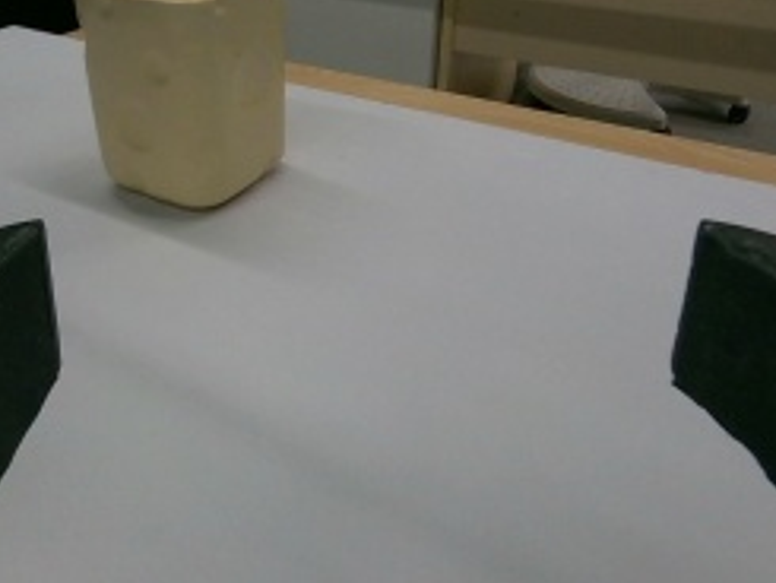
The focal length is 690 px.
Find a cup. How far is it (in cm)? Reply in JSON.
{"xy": [178, 14], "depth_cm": 29.7}
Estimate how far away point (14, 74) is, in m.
0.55
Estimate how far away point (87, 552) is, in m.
0.19
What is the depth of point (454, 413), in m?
0.23
